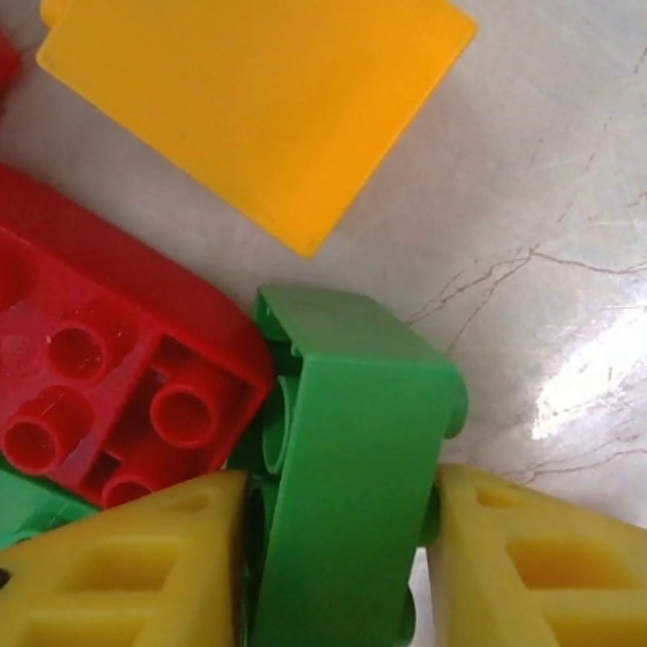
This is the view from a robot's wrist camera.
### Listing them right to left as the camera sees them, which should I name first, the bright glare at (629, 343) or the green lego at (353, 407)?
the bright glare

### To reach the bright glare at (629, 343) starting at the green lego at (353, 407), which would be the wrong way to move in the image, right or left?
left

